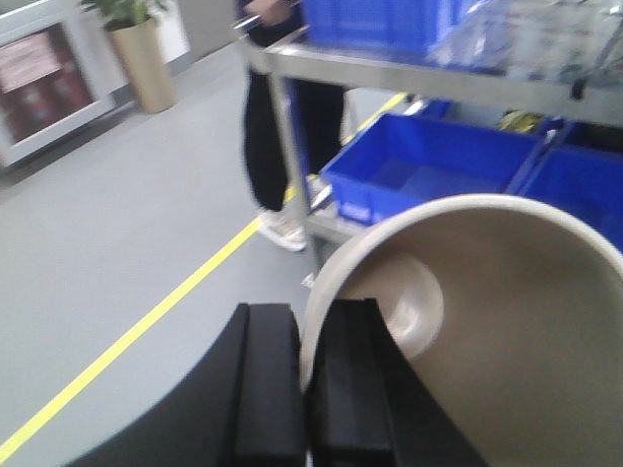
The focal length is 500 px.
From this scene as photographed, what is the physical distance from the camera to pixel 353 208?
4.392 feet

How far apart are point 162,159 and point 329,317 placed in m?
2.686

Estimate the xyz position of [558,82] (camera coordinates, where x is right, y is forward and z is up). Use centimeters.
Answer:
(38.7, 78.7, 23.7)

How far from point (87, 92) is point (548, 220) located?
3.184 m

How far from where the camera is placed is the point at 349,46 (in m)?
1.080

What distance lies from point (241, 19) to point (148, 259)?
1.164 metres

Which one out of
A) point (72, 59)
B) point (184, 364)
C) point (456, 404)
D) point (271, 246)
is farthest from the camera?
point (72, 59)

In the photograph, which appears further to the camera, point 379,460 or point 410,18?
point 410,18

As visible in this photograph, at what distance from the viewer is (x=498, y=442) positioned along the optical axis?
157 mm

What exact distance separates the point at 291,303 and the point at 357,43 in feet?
3.034

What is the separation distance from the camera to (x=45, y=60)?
264.5 centimetres

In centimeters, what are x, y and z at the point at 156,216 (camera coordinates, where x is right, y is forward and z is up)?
(-69.3, 223.3, 7.5)

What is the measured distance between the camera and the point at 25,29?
2530 millimetres

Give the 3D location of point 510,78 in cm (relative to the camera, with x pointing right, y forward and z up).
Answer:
(32.6, 82.1, 25.4)

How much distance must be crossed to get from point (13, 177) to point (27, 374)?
1.486 m

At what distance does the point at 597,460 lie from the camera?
136 mm

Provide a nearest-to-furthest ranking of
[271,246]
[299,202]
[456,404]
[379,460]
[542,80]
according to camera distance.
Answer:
[379,460]
[456,404]
[542,80]
[299,202]
[271,246]

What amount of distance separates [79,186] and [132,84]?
823 millimetres

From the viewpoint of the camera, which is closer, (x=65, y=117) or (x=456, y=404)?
(x=456, y=404)

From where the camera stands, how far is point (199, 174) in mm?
2464

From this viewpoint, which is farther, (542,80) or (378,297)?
(542,80)

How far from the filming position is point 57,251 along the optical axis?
2.147 m

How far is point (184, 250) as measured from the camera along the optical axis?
2.019 metres
